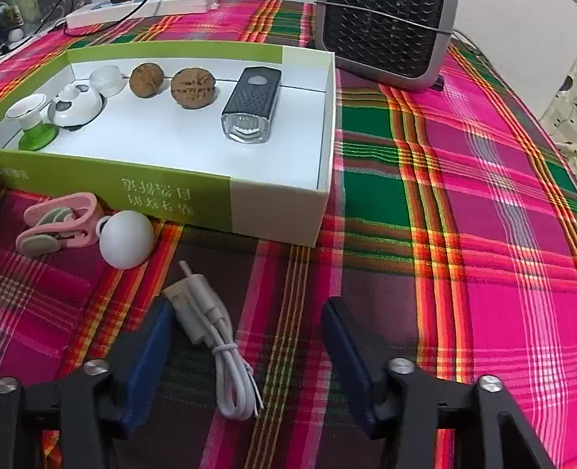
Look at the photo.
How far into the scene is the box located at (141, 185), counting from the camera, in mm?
Looks like 125mm.
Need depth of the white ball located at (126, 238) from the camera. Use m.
Looks like 0.116m.
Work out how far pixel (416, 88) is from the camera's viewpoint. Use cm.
Pixel (416, 88) sits about 24.3cm away.
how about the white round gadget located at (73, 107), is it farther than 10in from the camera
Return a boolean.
False
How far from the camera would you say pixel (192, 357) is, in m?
Around 0.112m.
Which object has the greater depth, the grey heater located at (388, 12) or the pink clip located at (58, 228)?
That's the grey heater.
